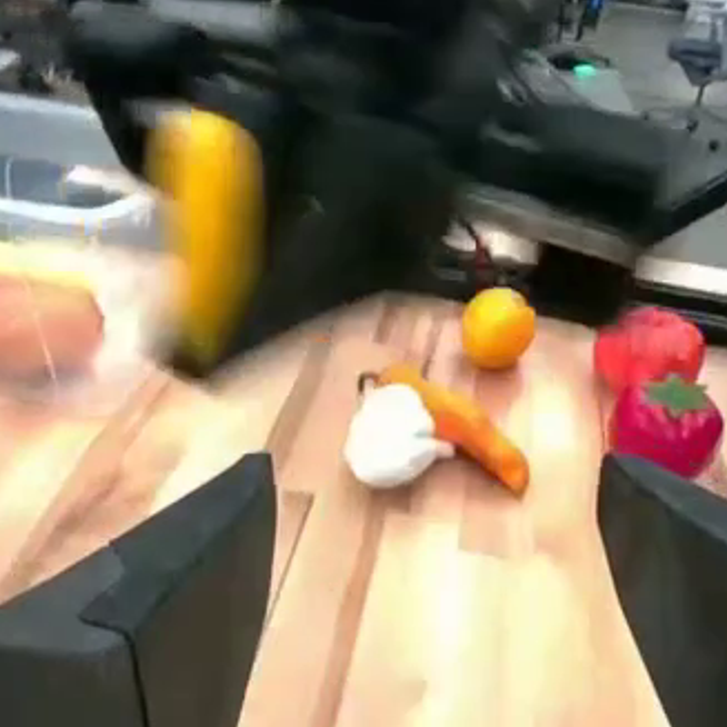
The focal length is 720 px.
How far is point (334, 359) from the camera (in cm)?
56.0
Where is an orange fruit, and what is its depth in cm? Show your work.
Position in the image: (499, 319)
Edges: (498, 287), (498, 367)
Size in the image = 367 − 287 = 80 px
Real size ≈ 6.2 cm
Depth = focal length × real size / size in the image = 720 × 6.2 / 80 = 55.8 cm
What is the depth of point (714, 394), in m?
0.573
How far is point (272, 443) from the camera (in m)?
0.470
